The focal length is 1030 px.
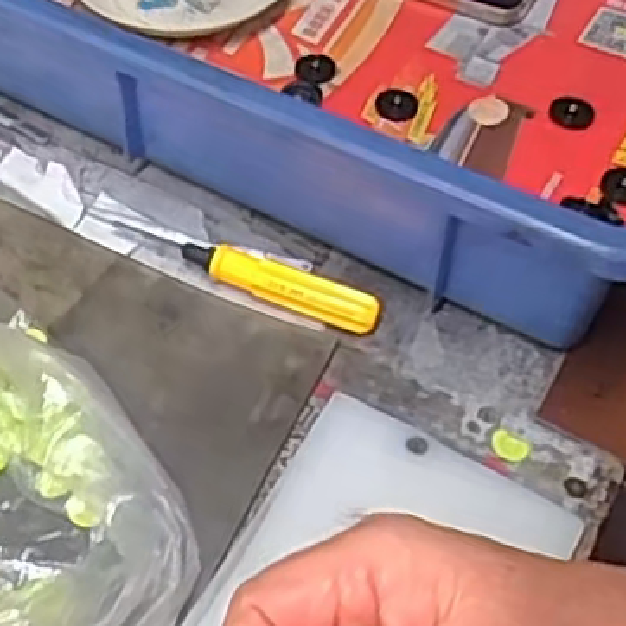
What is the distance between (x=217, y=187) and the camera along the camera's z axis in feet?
1.461

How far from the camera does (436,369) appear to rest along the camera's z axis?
1.322 feet

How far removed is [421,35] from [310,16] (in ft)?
0.187

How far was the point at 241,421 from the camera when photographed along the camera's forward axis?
382mm

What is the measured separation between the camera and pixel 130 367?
394mm

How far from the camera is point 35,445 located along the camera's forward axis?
0.360 meters

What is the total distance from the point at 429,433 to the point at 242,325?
82 millimetres

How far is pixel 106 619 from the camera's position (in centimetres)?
30.8

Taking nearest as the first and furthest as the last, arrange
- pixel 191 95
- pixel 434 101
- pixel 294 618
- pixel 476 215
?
1. pixel 294 618
2. pixel 476 215
3. pixel 191 95
4. pixel 434 101

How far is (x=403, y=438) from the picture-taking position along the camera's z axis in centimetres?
37.6

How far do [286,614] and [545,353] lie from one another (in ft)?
0.614

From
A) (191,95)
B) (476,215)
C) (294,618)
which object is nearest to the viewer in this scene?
(294,618)

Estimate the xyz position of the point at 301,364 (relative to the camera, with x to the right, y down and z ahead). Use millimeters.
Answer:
(-5, 19, 397)

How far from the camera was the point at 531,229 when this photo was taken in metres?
0.347

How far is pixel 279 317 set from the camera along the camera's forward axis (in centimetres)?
41.0

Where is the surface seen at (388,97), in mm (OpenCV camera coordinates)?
(35, -102, 486)

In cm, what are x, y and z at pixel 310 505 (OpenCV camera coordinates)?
(-0.2, 6.4, 35.7)

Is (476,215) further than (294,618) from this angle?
Yes

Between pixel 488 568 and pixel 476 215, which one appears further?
pixel 476 215

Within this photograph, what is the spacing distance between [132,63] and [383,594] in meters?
0.232

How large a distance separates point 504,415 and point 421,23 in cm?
23.2
